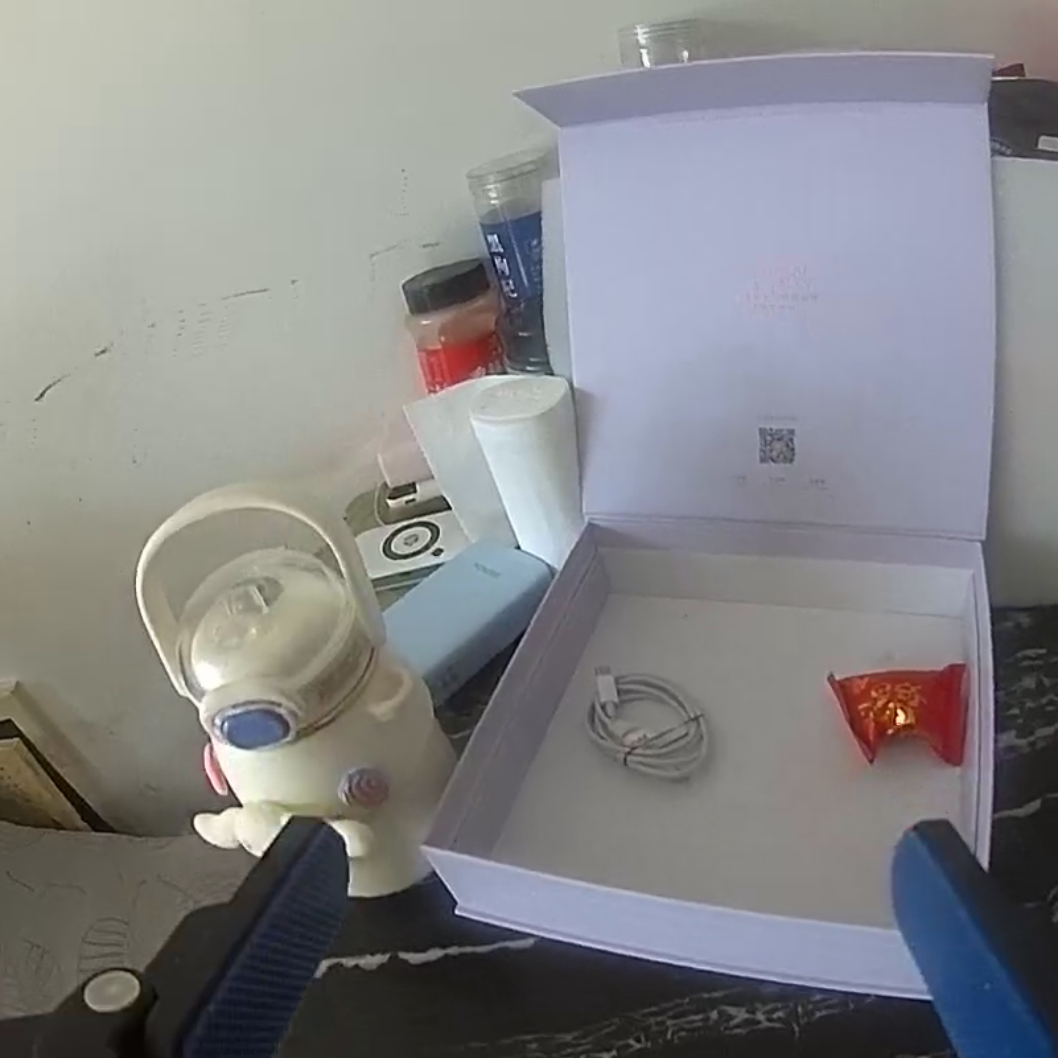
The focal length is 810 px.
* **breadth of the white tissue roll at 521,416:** 0.049 m.
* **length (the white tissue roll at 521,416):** 0.107 m.
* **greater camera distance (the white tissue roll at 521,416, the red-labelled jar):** The red-labelled jar.
